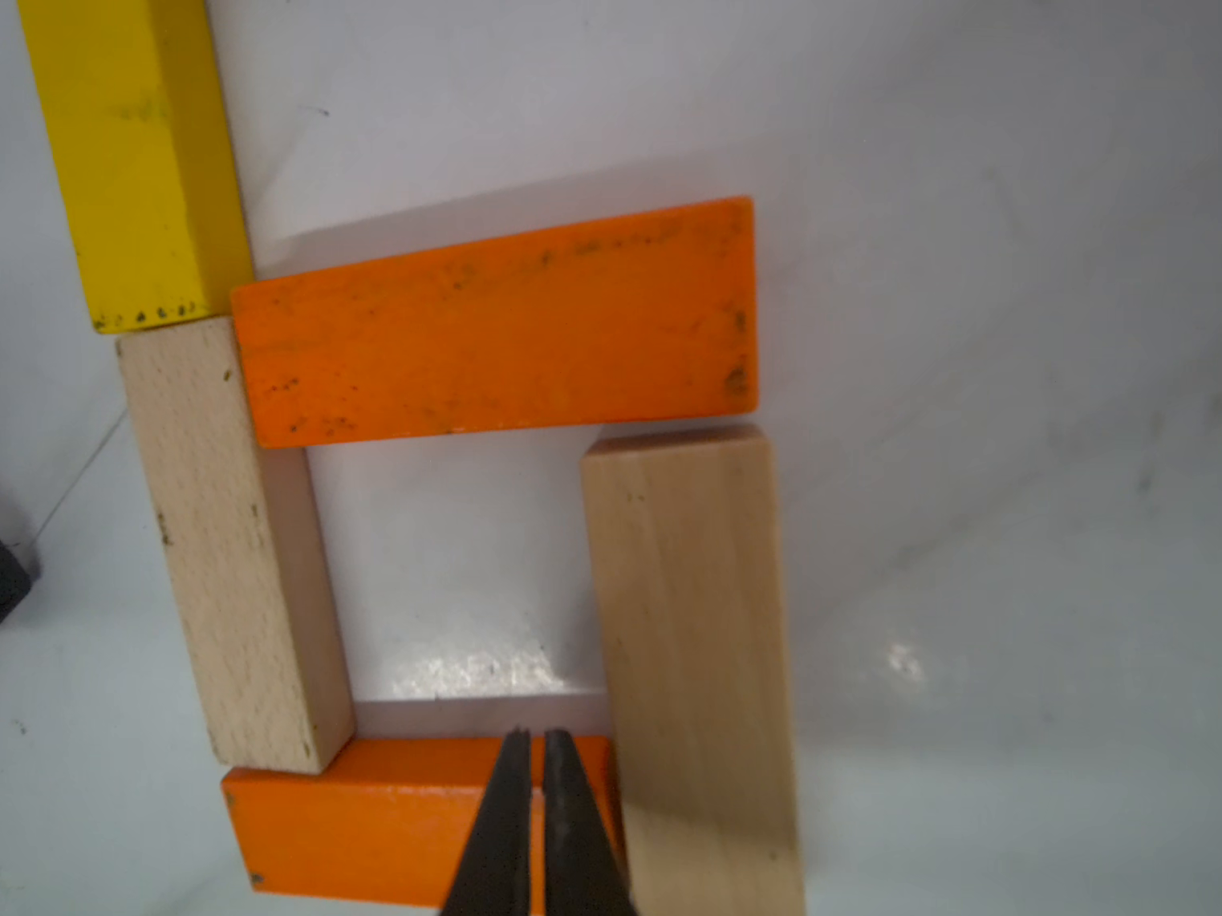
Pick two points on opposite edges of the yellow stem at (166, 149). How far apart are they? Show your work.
Real span ≈ 3.3 cm
Edge pixels: (56, 169), (230, 138)
Span in the image = √((230 - 56)² + (169 - 138)²) = 177 px
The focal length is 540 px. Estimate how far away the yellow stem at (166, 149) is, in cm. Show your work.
Distance from the camera = focal length × real span / span in the image = 540 × 3.3 / 177 = 10.1 cm
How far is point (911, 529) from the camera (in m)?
0.09
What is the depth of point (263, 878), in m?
0.12
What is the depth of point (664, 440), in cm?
8.9
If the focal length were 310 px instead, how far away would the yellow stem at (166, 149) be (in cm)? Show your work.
Distance from the camera = focal length × real span / span in the image = 310 × 3.3 / 177 = 5.8 cm
